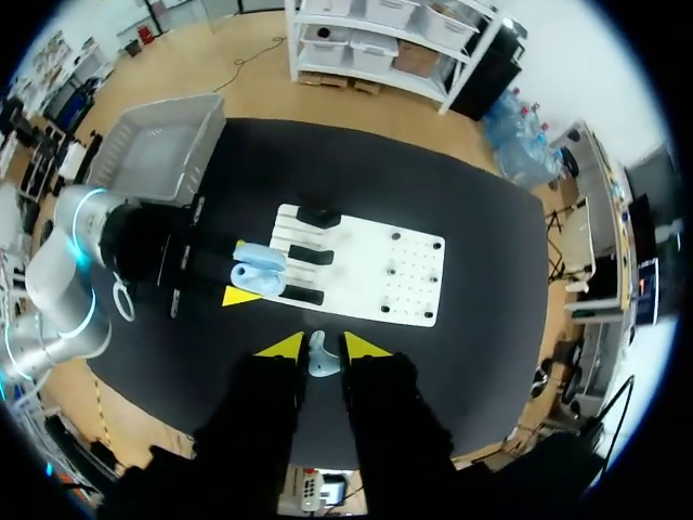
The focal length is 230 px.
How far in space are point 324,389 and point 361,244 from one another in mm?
247

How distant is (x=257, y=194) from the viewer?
1.228 ft

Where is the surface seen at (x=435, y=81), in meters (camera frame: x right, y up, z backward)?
(0.784, 1.304, -1.247)

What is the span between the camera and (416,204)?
1.292 feet

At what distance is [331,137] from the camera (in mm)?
407

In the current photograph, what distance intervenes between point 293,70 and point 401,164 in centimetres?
146.0

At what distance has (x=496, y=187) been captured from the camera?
1.381 feet

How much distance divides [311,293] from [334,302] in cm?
4.5

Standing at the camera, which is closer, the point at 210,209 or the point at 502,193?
the point at 210,209

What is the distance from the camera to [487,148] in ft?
4.443

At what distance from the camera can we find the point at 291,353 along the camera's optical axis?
0.085 m

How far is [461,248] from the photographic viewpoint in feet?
1.268

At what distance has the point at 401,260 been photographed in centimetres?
36.8

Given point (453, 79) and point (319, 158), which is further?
point (453, 79)

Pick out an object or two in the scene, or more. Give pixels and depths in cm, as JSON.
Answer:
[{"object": "pale earbud", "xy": [321, 355], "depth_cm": 10.3}]

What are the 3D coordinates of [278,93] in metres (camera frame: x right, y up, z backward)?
(-0.382, 1.130, -1.306)

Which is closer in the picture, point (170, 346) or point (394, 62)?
point (170, 346)

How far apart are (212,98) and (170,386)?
56.6cm
